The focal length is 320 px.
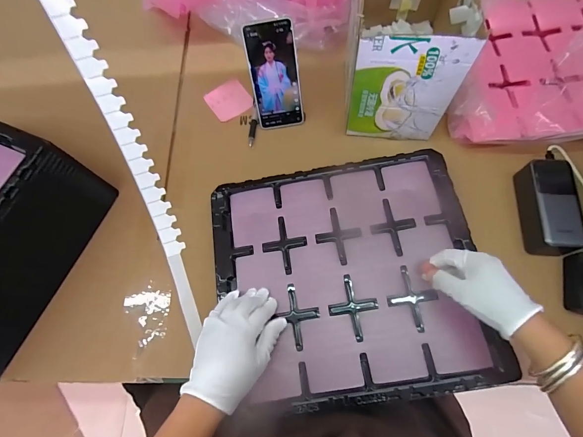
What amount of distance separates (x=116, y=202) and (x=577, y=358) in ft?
2.18

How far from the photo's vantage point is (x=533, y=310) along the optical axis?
33.3cm

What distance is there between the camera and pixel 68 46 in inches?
13.14

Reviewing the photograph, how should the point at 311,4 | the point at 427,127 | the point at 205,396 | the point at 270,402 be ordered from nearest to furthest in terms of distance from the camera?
1. the point at 205,396
2. the point at 270,402
3. the point at 427,127
4. the point at 311,4

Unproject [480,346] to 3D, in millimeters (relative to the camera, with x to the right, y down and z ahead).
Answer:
(247, 167, 414)

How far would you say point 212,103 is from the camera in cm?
60.8

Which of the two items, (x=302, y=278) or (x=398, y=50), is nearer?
(x=398, y=50)

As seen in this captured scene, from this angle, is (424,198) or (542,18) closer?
(424,198)

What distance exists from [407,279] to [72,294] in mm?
544

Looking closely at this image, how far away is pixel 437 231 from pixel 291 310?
24.3cm

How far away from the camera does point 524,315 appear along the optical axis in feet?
1.09

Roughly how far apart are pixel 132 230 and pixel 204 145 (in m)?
0.21

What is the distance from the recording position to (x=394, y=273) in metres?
0.45

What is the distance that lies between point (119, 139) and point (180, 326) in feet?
0.94

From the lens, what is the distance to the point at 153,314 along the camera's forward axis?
19.26 inches

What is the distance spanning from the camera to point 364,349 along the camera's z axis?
42.7cm

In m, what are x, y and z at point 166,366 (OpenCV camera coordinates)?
(-0.188, 0.222, 0.476)

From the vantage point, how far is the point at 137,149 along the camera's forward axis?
41.1 cm

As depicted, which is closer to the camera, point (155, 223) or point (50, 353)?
point (155, 223)

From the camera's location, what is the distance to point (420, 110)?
47.0cm

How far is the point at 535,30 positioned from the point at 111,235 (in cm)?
83.0

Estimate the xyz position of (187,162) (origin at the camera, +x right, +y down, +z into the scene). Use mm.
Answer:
(-185, -100, 563)

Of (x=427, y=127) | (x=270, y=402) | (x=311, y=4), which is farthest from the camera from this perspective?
(x=311, y=4)
